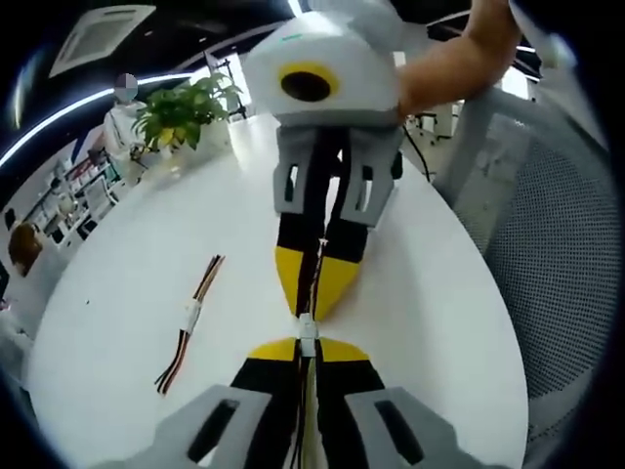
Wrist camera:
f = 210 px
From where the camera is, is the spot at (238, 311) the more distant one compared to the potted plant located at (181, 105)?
No.

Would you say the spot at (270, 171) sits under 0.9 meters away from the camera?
Yes.

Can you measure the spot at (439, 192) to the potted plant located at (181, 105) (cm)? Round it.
68 centimeters.

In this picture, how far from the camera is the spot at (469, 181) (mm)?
193 millimeters.

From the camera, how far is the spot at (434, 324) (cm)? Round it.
12 centimeters.

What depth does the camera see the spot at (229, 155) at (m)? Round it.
0.55 meters.

